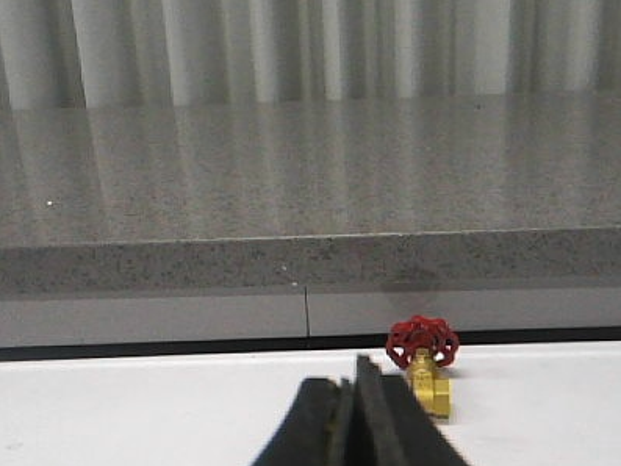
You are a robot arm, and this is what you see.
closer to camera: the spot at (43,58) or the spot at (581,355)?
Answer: The spot at (581,355)
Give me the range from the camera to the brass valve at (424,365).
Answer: 0.524 meters
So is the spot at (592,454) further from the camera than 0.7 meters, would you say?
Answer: No
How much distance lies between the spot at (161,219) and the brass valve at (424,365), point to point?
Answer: 0.251 meters
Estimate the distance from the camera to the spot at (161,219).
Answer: 0.637 meters
